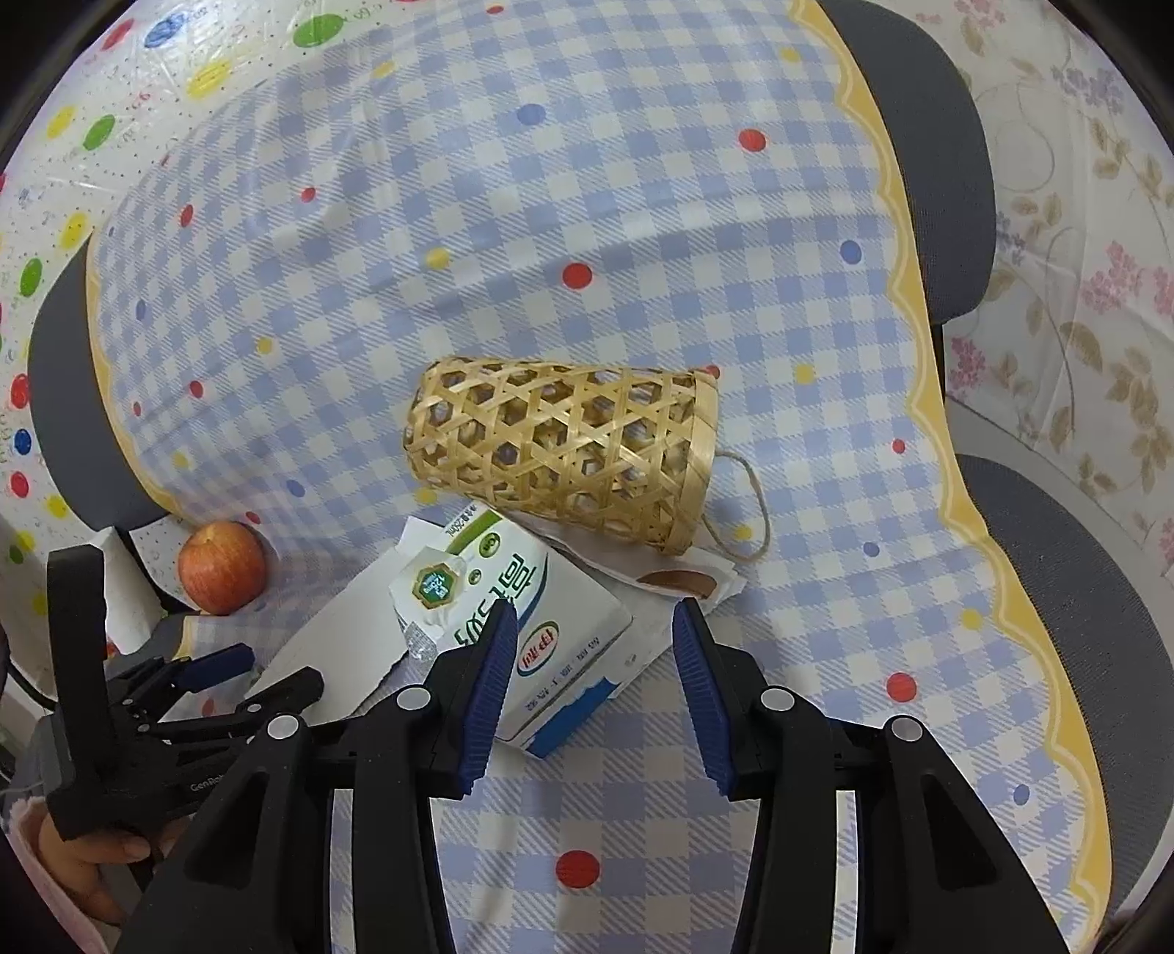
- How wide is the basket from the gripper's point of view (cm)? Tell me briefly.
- Approximately 6.8 cm.
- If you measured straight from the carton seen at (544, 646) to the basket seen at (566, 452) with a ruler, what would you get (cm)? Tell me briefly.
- Best guess: 7.5 cm.
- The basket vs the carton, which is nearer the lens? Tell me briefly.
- The carton is nearer.
